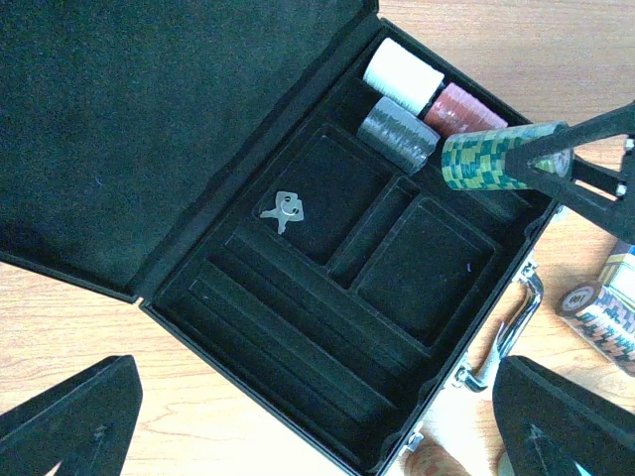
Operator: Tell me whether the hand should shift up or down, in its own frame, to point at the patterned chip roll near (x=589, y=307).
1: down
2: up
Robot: 1
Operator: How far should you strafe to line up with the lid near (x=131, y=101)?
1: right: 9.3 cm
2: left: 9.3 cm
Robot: 2
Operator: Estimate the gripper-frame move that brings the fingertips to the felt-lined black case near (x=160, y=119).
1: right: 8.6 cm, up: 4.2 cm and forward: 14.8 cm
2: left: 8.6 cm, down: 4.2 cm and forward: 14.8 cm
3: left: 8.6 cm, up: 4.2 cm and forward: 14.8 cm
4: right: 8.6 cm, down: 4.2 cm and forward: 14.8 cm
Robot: 3
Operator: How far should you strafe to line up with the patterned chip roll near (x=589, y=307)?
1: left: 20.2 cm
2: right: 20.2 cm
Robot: 2
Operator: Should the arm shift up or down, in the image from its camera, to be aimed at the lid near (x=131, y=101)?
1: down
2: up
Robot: 2
